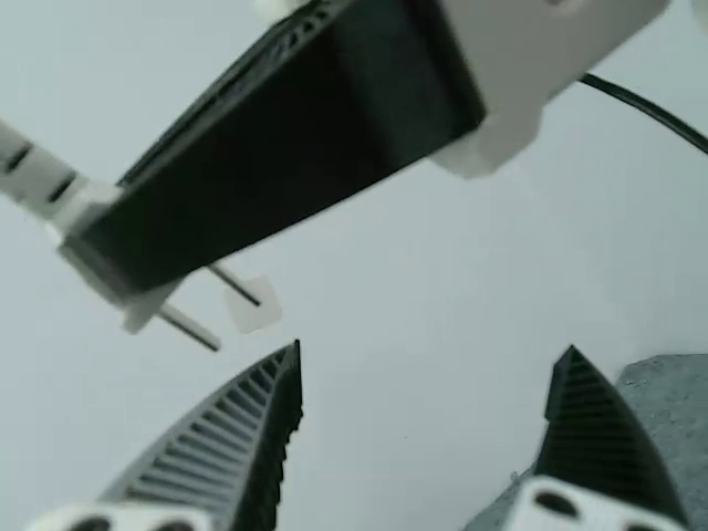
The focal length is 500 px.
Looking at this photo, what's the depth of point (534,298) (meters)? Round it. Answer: 0.73 m.
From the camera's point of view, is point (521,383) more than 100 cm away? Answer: No.
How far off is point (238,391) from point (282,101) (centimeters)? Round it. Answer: 6 cm.
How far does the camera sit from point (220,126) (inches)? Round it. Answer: 3 in.
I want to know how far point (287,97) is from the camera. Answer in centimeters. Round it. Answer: 6 cm.
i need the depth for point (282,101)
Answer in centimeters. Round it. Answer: 6 cm.
